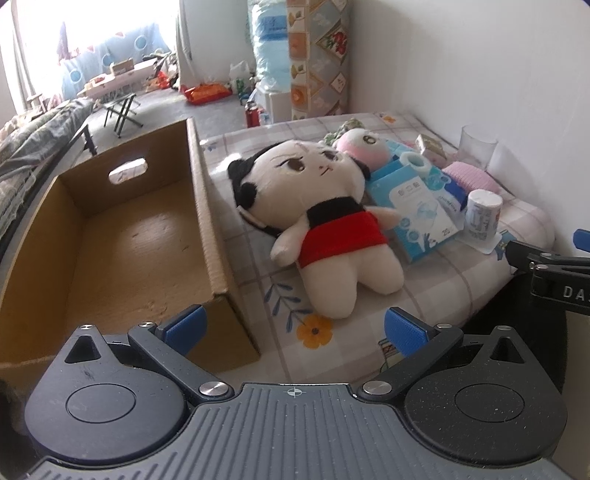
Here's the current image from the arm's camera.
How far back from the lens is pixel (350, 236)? Around 9.9 inches
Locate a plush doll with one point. (325, 218)
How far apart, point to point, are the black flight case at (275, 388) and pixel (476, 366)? No black flight case in this image
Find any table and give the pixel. (423, 288)
